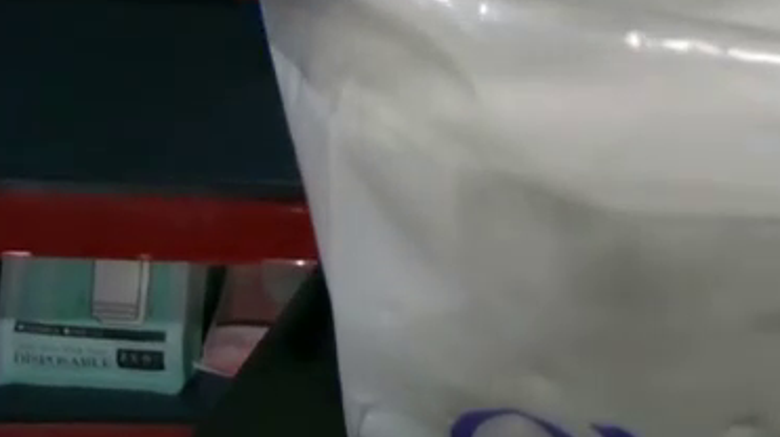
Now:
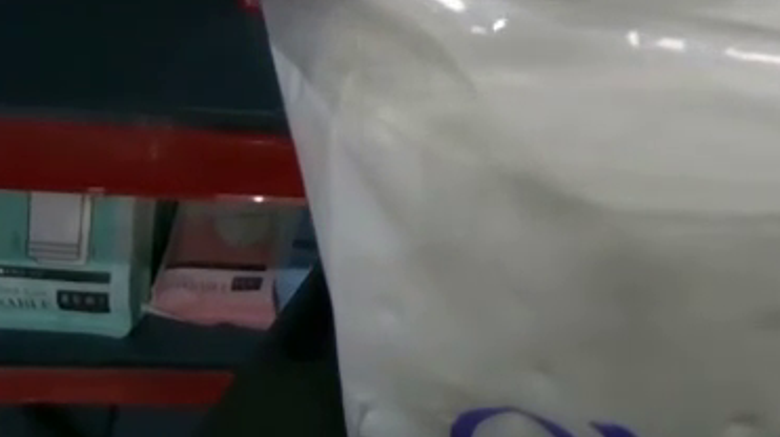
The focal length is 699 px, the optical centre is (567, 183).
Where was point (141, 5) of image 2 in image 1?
[205, 87]
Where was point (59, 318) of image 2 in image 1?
[118, 376]
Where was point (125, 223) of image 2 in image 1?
[179, 284]
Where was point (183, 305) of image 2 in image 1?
[232, 362]
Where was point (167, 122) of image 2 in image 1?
[227, 195]
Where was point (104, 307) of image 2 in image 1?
[159, 365]
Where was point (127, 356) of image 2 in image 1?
[179, 412]
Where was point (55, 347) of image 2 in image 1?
[113, 404]
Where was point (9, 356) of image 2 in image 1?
[71, 413]
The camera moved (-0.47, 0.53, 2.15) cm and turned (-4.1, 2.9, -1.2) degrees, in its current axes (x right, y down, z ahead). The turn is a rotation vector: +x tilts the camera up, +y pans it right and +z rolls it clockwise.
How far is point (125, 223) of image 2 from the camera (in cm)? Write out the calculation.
In image 1: (179, 284)
Lens distortion: small
Without the rotation = (179, 284) rotated by (4.1, -2.9, 1.2) degrees = (133, 227)
Parallax in x = 133 - 125 = 8 px, too small to triangulate
Estimated depth ≈ 65.8 cm
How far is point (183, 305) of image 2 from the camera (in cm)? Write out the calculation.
In image 1: (232, 362)
Lens distortion: small
Without the rotation = (232, 362) rotated by (4.1, -2.9, 1.2) degrees = (190, 306)
Parallax in x = 190 - 183 = 7 px, too small to triangulate
Estimated depth ≈ 67.5 cm
